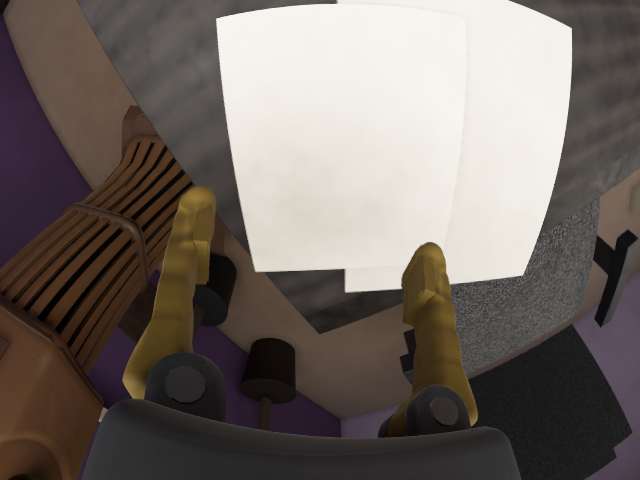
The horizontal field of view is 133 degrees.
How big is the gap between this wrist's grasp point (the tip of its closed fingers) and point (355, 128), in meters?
0.097

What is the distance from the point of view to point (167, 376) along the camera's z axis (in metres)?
0.048

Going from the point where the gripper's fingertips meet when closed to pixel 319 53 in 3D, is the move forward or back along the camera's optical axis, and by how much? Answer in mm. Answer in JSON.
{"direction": "forward", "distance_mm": 21}

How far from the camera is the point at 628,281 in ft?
4.610

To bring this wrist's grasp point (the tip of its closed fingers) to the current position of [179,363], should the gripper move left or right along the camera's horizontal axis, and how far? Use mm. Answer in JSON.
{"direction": "left", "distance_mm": 30}

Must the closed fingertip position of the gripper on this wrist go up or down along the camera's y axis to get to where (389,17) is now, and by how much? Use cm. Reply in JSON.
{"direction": "up", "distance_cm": 15.1}

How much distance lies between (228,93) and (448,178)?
0.599 feet

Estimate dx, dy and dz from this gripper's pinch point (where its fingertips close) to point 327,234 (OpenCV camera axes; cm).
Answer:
(0.8, -0.3, 9.8)

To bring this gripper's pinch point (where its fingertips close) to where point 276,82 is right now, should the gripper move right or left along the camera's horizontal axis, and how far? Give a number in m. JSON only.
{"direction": "left", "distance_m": 0.029}

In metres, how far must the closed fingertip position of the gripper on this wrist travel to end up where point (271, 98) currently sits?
0.110

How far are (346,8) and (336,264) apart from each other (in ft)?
0.691

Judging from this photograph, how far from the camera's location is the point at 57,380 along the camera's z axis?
0.217 m

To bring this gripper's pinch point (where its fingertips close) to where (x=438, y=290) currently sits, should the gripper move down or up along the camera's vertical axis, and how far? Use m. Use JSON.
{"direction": "down", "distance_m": 0.023}

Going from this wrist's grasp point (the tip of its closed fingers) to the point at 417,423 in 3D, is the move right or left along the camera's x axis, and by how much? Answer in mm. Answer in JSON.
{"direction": "right", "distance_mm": 26}

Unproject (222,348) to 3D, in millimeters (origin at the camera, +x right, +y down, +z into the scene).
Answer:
(-565, 629, 1440)

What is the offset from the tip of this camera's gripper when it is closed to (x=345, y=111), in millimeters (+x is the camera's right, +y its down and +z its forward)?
(20, -89, 43)

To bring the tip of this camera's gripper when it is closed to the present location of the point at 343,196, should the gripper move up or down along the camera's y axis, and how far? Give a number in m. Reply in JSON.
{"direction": "up", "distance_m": 0.033}

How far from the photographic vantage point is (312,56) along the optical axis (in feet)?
0.518

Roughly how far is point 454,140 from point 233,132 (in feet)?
0.555

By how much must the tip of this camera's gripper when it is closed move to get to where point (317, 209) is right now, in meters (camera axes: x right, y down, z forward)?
(0.000, -0.023, 0.085)
